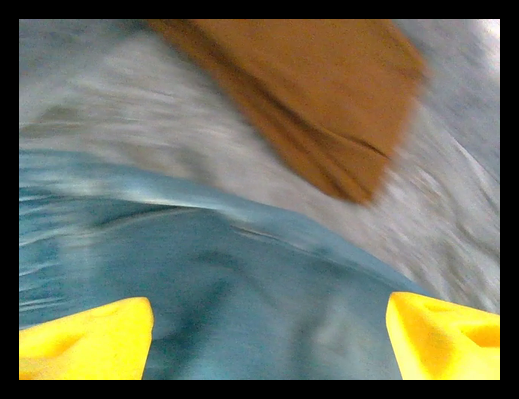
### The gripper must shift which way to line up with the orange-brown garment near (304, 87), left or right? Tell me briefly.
right

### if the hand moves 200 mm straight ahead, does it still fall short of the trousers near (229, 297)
no

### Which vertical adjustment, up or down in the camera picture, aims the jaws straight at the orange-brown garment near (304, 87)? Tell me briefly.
Up from the camera's view.

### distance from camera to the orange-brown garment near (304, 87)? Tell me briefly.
Close to 331 mm.

